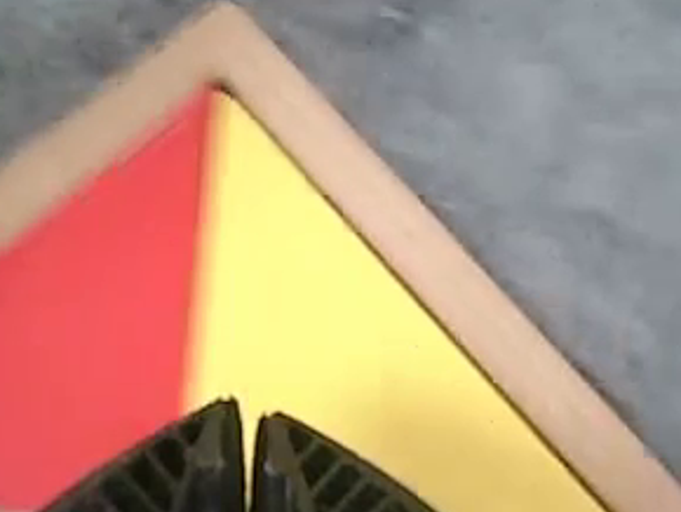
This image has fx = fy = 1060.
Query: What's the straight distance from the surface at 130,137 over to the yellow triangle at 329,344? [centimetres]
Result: about 4.7 centimetres
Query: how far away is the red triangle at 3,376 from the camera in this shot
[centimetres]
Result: about 16.2 centimetres
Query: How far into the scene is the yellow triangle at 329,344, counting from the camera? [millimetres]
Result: about 167 millimetres
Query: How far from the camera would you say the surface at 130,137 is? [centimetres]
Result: about 17.2 centimetres
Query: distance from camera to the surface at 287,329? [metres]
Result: about 0.167 metres
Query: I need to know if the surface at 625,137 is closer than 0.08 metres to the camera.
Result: no
